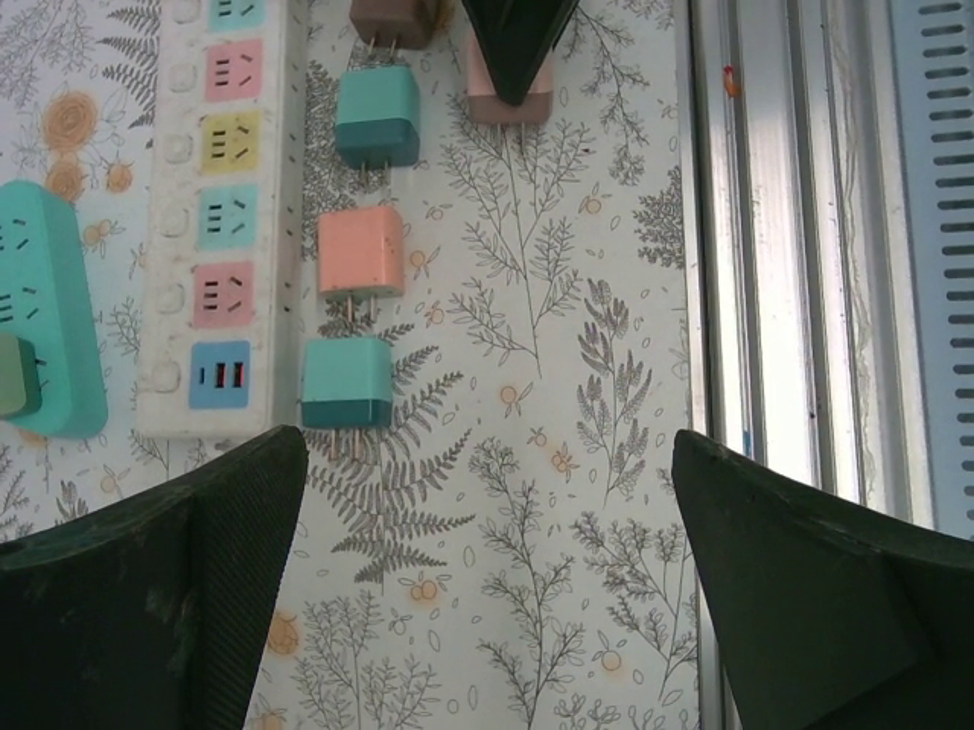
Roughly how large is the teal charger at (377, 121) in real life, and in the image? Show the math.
True size ≈ 5.1 cm
Opposite edges: (377, 67), (377, 168)
Size in pixels = 168 - 67 = 101 px
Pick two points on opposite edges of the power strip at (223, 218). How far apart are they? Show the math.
True size ≈ 8.1 cm
Opposite edges: (150, 217), (301, 220)
Size in pixels = √((301 - 150)² + (220 - 217)²) = 151 px
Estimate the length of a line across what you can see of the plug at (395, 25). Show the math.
True size ≈ 4.4 cm
Opposite edges: (353, 25), (434, 25)
Size in pixels = 434 - 353 = 81 px
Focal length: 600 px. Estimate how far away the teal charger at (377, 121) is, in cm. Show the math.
Distance = focal length × true size / size in pixels = 600 × 5.1 / 101 = 30.3 cm
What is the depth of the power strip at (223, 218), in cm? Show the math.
Distance = focal length × true size / size in pixels = 600 × 8.1 / 151 = 32.2 cm
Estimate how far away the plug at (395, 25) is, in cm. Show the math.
Distance = focal length × true size / size in pixels = 600 × 4.4 / 81 = 32.6 cm
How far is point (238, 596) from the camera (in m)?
0.110
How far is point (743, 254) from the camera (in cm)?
29.4
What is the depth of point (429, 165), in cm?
32.9
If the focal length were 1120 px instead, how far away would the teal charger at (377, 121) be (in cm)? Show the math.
Distance = focal length × true size / size in pixels = 1120 × 5.1 / 101 = 56.6 cm
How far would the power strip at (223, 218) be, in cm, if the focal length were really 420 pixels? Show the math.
Distance = focal length × true size / size in pixels = 420 × 8.1 / 151 = 22.5 cm
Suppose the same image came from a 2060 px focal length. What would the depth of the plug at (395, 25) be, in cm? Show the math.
Distance = focal length × true size / size in pixels = 2060 × 4.4 / 81 = 111.9 cm
